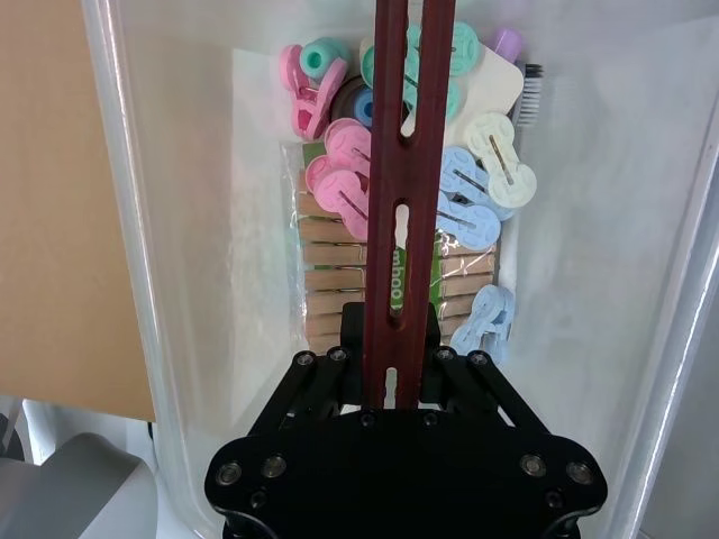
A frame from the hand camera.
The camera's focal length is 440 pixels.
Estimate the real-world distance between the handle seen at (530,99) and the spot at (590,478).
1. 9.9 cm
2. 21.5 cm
2. 21.5 cm
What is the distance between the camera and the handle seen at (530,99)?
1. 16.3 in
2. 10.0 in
2. 10.0 in
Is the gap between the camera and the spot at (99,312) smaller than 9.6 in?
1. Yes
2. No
2. No
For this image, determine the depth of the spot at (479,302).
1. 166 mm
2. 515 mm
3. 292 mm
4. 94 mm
3. 292 mm
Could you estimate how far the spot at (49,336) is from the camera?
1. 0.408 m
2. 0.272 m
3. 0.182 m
1. 0.408 m
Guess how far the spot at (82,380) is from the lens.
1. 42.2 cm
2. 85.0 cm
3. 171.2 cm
1. 42.2 cm
